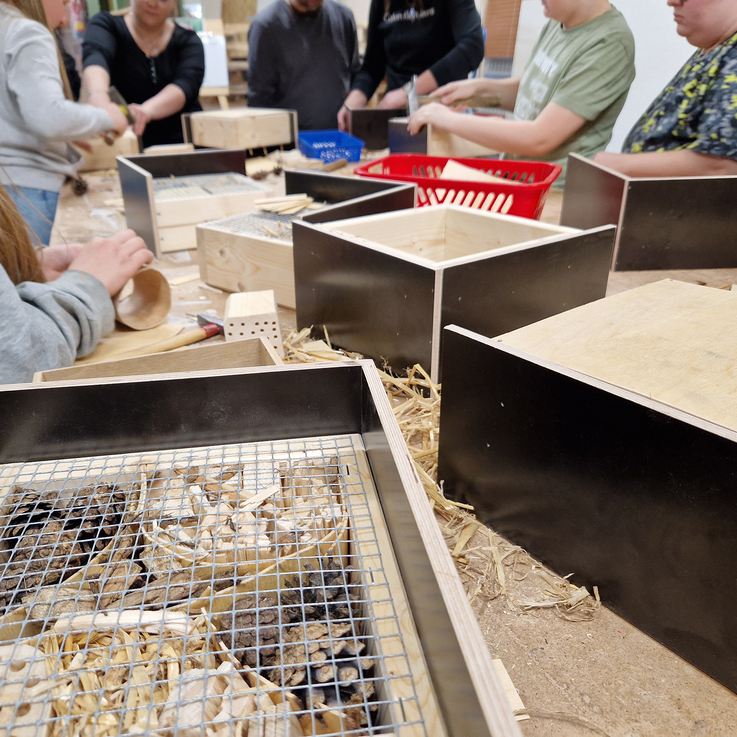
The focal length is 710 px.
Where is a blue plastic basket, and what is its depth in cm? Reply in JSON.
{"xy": [330, 146], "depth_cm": 195.0}
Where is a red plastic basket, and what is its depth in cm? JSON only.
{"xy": [470, 193], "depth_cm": 121.2}
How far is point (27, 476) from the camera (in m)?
0.63
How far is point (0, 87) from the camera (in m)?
1.38
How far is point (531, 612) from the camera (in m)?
0.60
